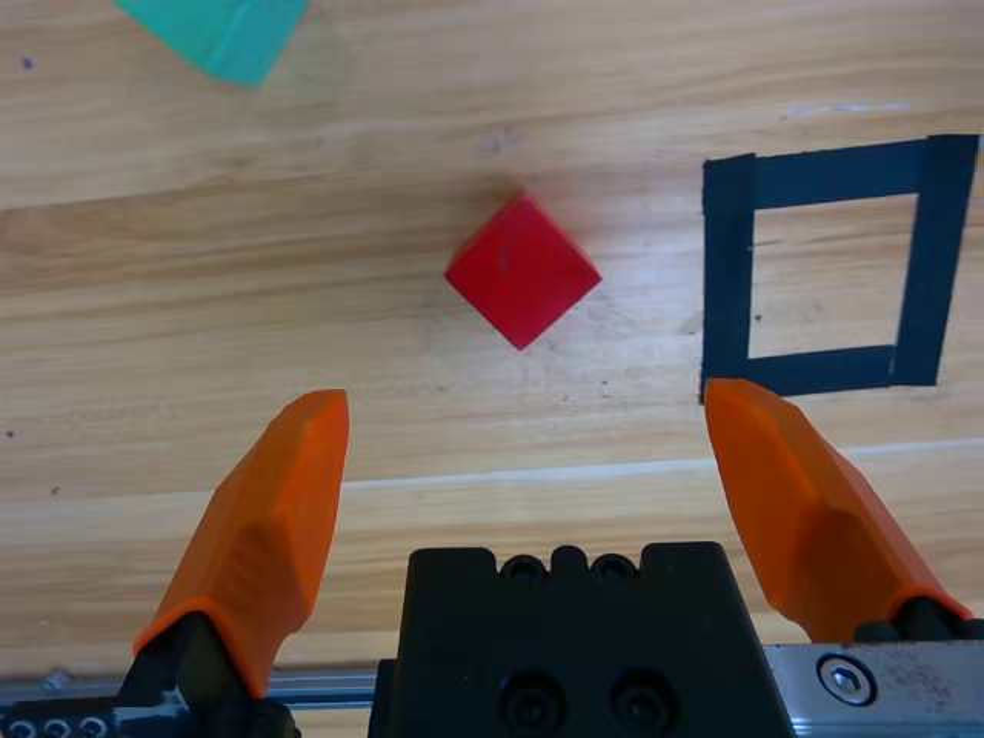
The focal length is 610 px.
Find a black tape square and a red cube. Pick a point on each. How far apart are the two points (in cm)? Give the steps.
Black tape square: pixel (930, 168), depth ≈ 23.0 cm
Red cube: pixel (520, 269), depth ≈ 21.0 cm
Difference across the image ≈ 16.5 cm
Depth difference = 23.0 - 21.0 = 2.0 cm
Straight-line distance = √(difference across the image² + depth difference²) = √(16.5² + 2.0²) = 16.6 cm
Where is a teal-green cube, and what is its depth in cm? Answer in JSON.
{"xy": [234, 39], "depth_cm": 19.1}
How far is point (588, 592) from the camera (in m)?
0.073
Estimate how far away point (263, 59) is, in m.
0.218
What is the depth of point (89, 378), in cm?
27.7
